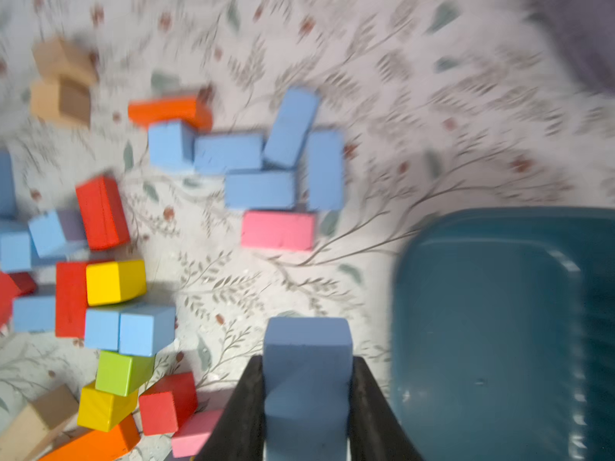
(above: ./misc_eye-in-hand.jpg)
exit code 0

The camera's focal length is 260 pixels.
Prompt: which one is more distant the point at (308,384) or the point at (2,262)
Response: The point at (2,262)

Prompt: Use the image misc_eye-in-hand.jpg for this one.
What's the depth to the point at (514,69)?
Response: 21.4 centimeters

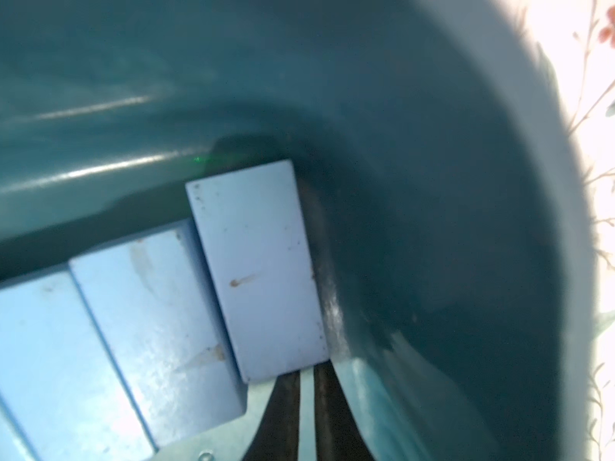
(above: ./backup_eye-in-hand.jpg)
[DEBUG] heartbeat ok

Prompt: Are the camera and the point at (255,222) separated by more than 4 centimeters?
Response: Yes

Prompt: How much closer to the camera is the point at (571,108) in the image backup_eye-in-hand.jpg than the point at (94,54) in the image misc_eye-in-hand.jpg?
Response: 15.5 centimeters

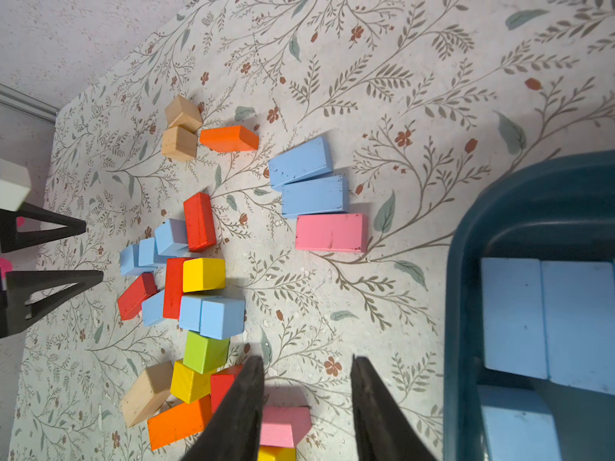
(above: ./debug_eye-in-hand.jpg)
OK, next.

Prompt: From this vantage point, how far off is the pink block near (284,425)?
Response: 19.6 centimeters

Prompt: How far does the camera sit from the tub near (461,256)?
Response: 12.3 centimeters

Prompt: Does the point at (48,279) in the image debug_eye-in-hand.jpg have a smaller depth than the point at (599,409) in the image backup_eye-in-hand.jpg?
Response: No

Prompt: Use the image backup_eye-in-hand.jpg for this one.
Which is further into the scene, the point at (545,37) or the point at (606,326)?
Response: The point at (606,326)

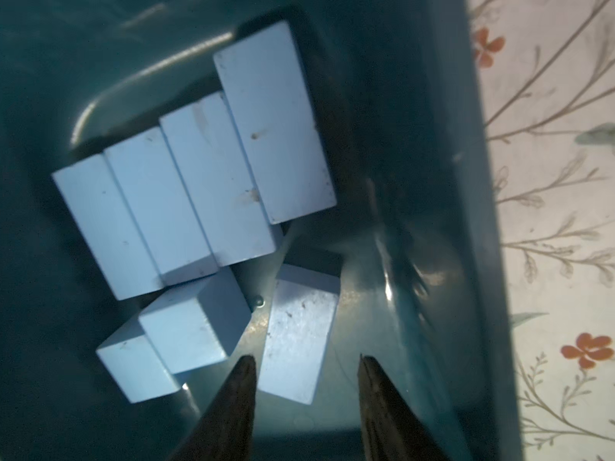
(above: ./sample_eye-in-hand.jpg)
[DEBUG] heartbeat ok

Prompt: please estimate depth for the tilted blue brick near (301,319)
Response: 11.2 centimeters

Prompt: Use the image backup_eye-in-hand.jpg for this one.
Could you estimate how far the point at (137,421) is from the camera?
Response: 7.7 centimeters

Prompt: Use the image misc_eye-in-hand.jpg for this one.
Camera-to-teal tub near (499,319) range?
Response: 20.3 centimeters

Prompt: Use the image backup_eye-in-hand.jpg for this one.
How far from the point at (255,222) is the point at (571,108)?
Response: 13.0 centimeters

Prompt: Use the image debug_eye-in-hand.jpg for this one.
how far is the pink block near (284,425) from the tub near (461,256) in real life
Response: 17.1 centimeters

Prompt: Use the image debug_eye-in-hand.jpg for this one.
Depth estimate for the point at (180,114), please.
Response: 31.1 centimeters

